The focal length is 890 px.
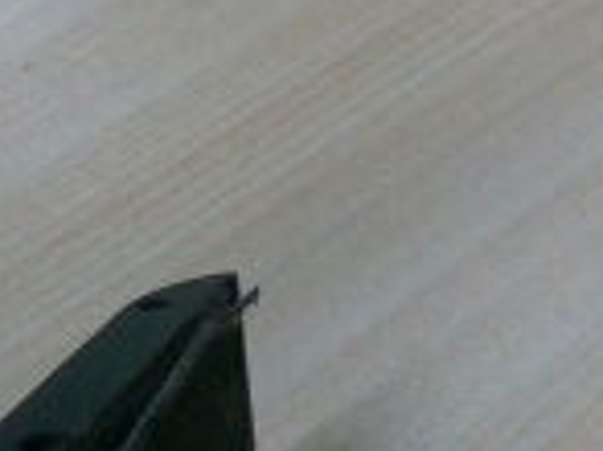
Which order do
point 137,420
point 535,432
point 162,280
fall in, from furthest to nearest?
point 162,280 → point 535,432 → point 137,420

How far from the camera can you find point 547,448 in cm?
11.3

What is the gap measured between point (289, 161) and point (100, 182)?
0.029 m

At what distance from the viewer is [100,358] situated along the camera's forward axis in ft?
0.260

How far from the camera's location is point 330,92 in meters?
0.150

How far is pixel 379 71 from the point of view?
15.0cm

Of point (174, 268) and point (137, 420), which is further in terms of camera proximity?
point (174, 268)

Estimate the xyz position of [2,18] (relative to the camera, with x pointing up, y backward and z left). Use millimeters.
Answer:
(36, -172, 50)

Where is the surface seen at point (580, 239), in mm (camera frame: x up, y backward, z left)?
(-2, -127, -41)

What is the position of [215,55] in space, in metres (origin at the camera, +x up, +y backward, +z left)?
(0.029, -0.159, 0.014)

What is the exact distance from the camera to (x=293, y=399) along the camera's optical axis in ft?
0.406

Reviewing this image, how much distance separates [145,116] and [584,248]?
0.074 m

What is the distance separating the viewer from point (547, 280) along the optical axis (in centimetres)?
12.5

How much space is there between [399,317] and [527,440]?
25mm

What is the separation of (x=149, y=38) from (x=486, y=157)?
0.206 ft

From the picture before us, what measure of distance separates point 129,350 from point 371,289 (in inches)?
2.18

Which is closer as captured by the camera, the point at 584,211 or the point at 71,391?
the point at 71,391

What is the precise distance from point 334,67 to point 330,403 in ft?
0.193

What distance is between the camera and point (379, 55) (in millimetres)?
152

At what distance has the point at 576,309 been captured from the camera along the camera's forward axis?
0.122 metres

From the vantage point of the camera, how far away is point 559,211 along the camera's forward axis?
0.427 feet

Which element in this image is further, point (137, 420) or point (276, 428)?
point (276, 428)

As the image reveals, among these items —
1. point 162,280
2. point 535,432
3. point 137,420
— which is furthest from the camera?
point 162,280
